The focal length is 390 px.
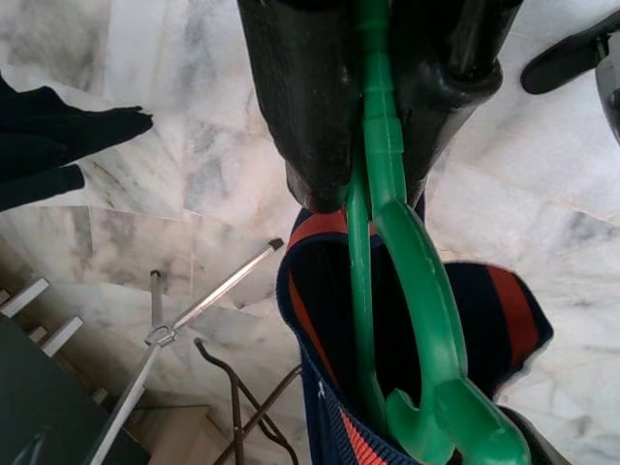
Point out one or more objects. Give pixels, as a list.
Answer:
- green plastic hanger (407,281)

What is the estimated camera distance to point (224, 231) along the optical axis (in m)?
1.051

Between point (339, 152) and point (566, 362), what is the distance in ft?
4.145

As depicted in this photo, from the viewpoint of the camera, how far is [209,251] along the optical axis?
1.102m

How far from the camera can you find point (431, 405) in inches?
2.40

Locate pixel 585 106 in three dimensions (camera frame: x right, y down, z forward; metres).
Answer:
(0.506, -0.244, 0.696)

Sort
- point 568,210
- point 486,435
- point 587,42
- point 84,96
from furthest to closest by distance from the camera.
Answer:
1. point 84,96
2. point 568,210
3. point 587,42
4. point 486,435

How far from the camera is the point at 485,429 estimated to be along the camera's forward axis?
0.055 meters

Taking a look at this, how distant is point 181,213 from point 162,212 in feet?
0.195

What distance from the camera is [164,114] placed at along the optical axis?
904mm

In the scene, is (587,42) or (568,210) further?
(568,210)

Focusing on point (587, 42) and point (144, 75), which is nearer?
point (587, 42)

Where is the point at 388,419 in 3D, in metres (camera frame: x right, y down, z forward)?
(0.016, 0.036, 0.076)

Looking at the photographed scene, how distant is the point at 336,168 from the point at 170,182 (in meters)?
1.013

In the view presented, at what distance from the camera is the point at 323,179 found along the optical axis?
70 millimetres

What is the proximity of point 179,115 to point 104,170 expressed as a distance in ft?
0.983

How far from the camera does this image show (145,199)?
1051mm

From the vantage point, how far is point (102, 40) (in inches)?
33.30
